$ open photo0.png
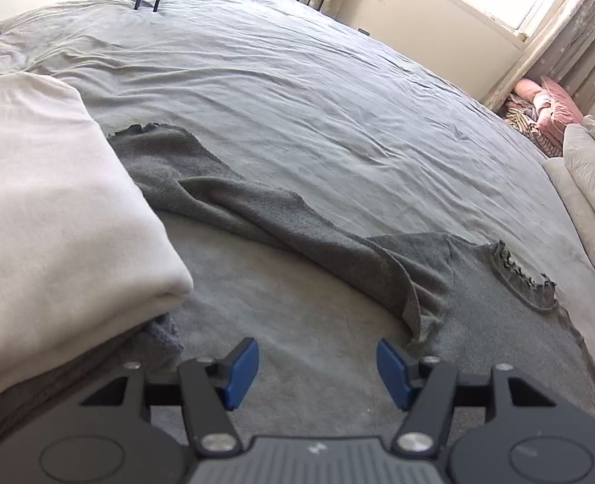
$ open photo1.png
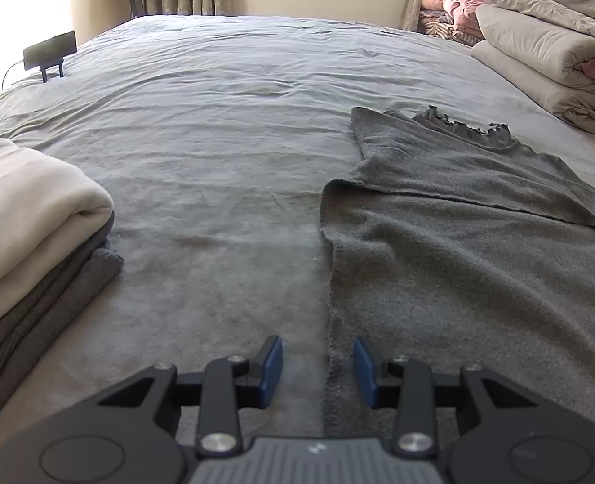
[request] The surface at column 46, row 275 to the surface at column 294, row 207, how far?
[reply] About 178mm.
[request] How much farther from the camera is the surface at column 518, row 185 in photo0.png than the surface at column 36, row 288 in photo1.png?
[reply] 521mm.
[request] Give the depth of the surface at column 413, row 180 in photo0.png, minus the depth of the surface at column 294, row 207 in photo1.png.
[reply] 170mm.
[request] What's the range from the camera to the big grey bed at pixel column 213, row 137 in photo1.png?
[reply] About 327mm.
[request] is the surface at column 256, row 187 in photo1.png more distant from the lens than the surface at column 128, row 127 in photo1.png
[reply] No.
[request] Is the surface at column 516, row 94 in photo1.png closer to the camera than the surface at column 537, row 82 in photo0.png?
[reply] Yes.
